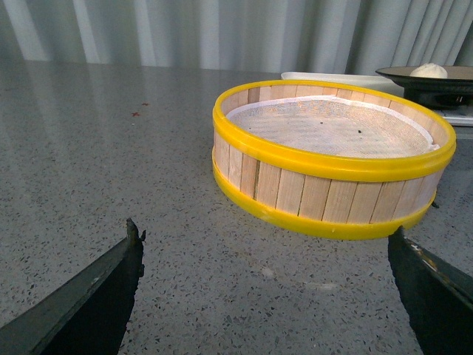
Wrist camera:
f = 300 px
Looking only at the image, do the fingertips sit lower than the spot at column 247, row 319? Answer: No.
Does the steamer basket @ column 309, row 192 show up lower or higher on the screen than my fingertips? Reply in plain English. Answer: In the picture, the steamer basket @ column 309, row 192 appears higher than the fingertips.
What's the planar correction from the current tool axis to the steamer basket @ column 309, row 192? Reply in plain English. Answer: The alignment correction needed for the steamer basket @ column 309, row 192 in the end effector's frame is 4.2 cm to the right and 3.9 cm down.
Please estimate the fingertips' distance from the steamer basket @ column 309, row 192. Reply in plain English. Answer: The steamer basket sits 11.2 cm from the gripper's fingertips.
